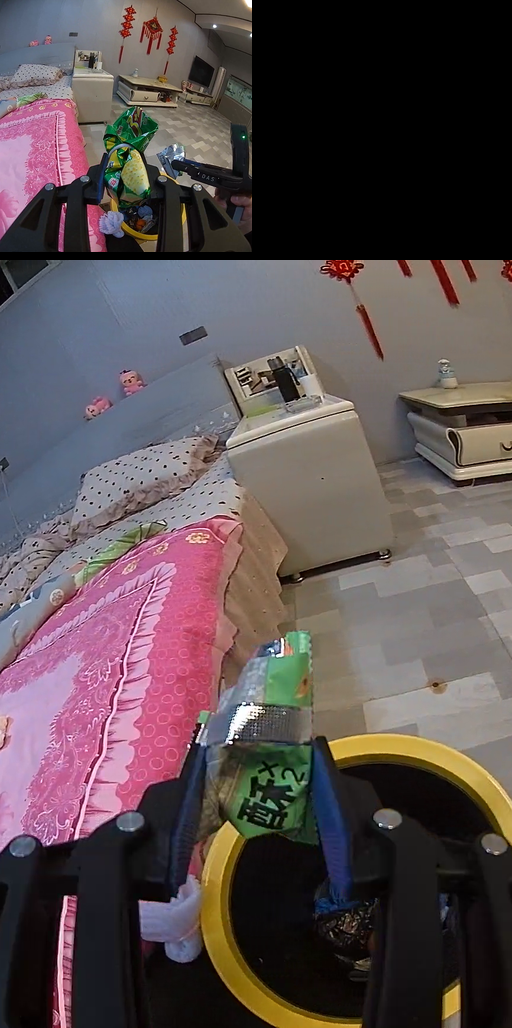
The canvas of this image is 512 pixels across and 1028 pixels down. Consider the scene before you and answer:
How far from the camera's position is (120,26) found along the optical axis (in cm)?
175.6

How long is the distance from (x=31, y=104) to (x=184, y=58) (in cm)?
360.7

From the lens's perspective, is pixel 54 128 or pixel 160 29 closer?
pixel 54 128

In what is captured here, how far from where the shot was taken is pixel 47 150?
35.6 cm

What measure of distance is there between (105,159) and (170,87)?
2.493 metres

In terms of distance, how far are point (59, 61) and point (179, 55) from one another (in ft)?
9.580

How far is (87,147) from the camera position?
1.102 metres

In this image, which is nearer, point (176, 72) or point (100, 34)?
point (100, 34)

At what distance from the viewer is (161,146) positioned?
4.390 ft

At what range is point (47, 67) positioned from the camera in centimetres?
128.0

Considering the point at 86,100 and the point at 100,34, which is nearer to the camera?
the point at 86,100

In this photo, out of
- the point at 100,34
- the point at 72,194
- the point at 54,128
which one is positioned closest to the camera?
the point at 72,194

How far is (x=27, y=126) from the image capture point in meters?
0.442

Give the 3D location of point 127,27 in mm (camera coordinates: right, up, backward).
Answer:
(36, 2019, -1810)

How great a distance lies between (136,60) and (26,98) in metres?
2.286

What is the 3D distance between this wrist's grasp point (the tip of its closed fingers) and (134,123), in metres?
0.039

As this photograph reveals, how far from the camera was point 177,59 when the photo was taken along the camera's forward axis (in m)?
2.656

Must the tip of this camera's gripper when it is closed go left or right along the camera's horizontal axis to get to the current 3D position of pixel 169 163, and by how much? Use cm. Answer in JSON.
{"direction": "right", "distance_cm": 9.2}

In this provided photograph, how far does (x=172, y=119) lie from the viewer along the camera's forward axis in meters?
2.048

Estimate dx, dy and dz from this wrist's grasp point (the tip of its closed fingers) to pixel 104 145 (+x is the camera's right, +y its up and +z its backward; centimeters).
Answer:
(-21.8, -16.5, -104.2)

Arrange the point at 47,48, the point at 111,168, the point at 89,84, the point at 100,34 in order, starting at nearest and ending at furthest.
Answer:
the point at 111,168
the point at 89,84
the point at 47,48
the point at 100,34

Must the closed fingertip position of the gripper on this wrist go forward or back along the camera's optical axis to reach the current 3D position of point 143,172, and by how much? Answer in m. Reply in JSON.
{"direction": "back", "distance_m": 0.047}

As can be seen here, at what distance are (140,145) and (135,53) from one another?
2.648m

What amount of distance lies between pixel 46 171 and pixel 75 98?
40.35 inches

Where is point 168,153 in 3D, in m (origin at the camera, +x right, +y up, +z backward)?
(0.093, -0.060, -0.243)

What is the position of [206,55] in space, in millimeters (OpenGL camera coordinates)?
(2832, 2484, -2919)

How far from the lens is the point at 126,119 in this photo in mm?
134
